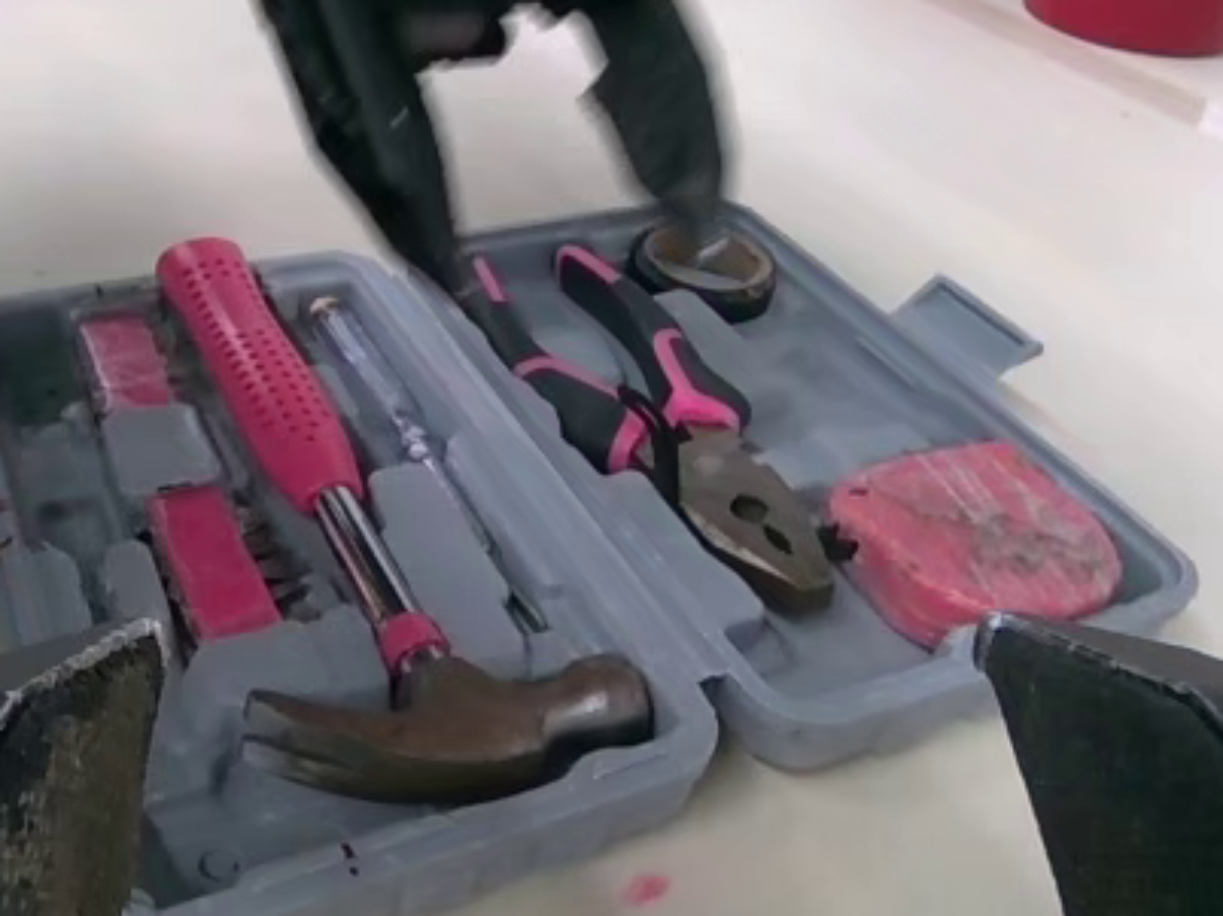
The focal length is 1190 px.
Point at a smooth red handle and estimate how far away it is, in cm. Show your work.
Location: (287, 418)
Endpoints: (223, 394), (298, 353)
Apparent size = √((298 - 223)² + (394 - 353)²) = 85 px
True size ≈ 2.1 cm
Depth = focal length · true size / apparent size = 1190 · 2.1 / 85 = 29.4 cm
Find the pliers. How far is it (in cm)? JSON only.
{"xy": [746, 515], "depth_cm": 26.8}
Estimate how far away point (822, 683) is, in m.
0.242
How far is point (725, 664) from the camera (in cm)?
23.0
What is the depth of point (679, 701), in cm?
22.3
